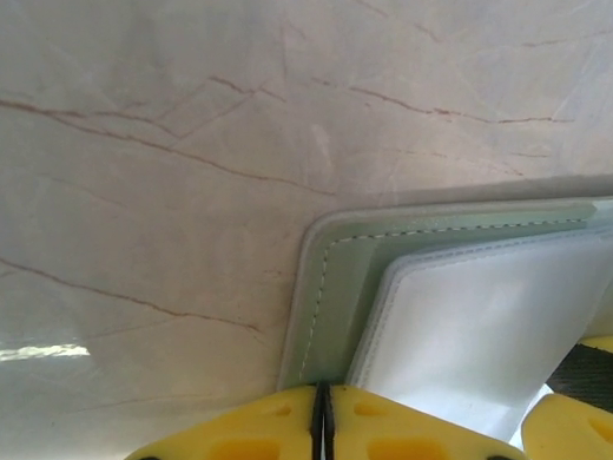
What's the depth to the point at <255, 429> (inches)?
Estimated at 2.8in.
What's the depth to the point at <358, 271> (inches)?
Estimated at 3.1in.
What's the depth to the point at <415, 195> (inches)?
Estimated at 2.9in.
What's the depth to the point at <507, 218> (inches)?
Estimated at 3.3in.
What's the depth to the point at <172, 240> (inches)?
Estimated at 2.4in.
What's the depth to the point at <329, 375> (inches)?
Estimated at 3.5in.
